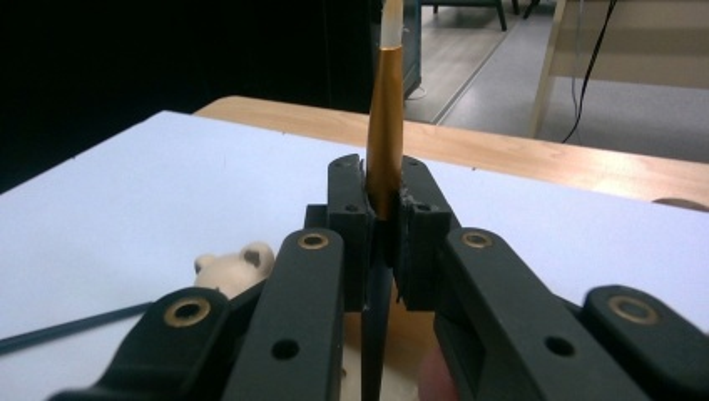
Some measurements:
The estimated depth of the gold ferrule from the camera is 3.5in.
